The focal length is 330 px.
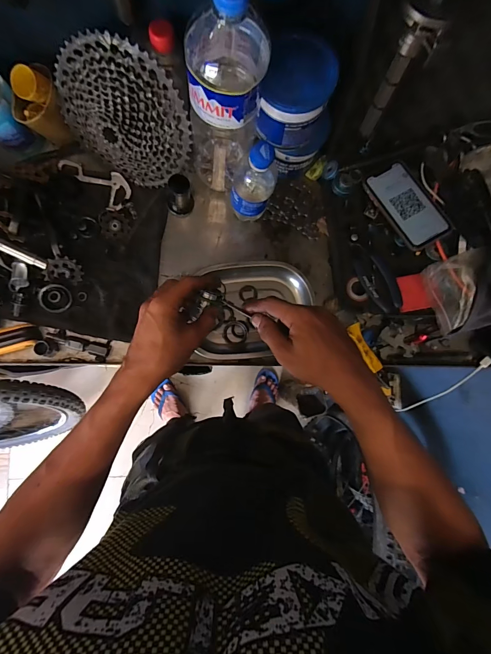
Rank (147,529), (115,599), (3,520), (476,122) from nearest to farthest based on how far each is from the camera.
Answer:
(115,599) → (147,529) → (3,520) → (476,122)

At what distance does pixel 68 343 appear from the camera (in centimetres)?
51.4

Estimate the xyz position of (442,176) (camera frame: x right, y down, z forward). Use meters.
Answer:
(0.323, -0.247, 0.545)

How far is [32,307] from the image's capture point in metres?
0.511

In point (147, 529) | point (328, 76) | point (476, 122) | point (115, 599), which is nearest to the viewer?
point (115, 599)

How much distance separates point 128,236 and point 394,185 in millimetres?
445

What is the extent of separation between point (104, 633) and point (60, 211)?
53.1 centimetres

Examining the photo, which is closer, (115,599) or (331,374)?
(115,599)

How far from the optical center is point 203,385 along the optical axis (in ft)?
4.521

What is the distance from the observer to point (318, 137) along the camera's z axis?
0.505m

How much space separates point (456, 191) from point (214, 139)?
0.404 m

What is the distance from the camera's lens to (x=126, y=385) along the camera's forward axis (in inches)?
13.95

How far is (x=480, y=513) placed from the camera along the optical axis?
77.0 centimetres

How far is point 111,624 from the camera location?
0.192m

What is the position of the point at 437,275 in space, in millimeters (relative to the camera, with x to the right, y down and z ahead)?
(295, -79, 512)

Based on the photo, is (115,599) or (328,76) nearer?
(115,599)

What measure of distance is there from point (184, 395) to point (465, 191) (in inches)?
44.36

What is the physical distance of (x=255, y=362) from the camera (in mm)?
543

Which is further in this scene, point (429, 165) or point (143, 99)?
point (429, 165)

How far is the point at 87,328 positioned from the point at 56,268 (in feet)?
0.332

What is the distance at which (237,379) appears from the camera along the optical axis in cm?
138.3

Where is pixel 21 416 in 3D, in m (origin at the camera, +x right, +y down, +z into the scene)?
(-0.823, 0.327, 1.221)

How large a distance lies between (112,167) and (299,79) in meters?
0.310
